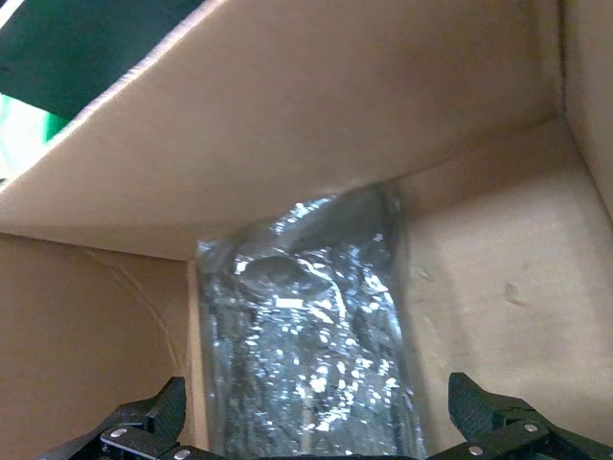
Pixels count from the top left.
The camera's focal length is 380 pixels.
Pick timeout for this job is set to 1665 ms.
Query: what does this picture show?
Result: A wrist camera view looking into a cardboard box holding an item in shiny plastic wrap, with the gripper's fingers at the bottom edge.
Query: Work out how far the box walls at (288, 126) is from the surface at (385, 18). [cm] Round it.
Result: 6 cm
Query: Work out how far the surface at (460, 215) is from the camera's viewpoint. [cm] Round it.
Result: 22 cm
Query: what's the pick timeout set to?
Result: The pick timeout is 1665 ms.
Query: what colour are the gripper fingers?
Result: Black
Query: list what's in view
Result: A cardboard box, a shiny clear plastic-wrapped item, two gripper fingers and a bit of green background.
Query: How far away from the viewer does the box walls at (288, 126) sit? [cm] Round it.
Result: 17 cm
